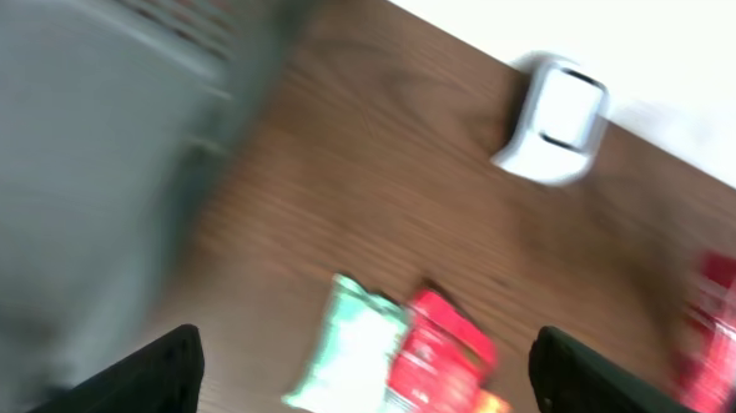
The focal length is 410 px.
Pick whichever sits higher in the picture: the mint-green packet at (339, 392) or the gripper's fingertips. the gripper's fingertips
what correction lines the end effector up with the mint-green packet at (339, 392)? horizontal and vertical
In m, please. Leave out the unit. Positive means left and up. [+0.022, -0.255]
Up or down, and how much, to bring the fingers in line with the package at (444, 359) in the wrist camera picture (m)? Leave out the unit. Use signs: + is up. -0.248
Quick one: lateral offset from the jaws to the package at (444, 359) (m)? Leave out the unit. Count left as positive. -0.082
